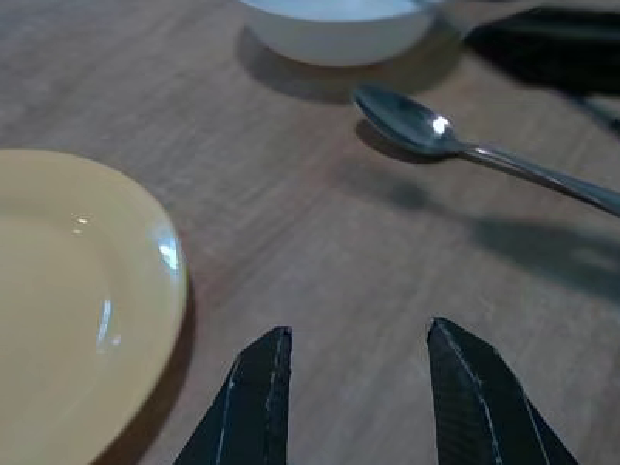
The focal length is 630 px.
From where this photo was taken, how far away is the spot at pixel (390,326), in inches? Format: JSON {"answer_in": 9.9}
Given the spot at pixel (483,178) and the spot at pixel (95,325), return the one farther from the camera. Format: JSON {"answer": "spot at pixel (483,178)"}
Is the spot at pixel (54,230) nearer the camera than the spot at pixel (220,147), or is it the reverse? Format: JSON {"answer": "spot at pixel (54,230)"}
What's the distance from my viewpoint to the spot at pixel (8,315), in inches? Format: JSON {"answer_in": 9.8}
The spot at pixel (258,59): more than 40 inches from the lens or not? Format: JSON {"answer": false}
how far between the spot at pixel (8,315) and the spot at pixel (258,59)
Answer in inches. Format: JSON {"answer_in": 9.0}
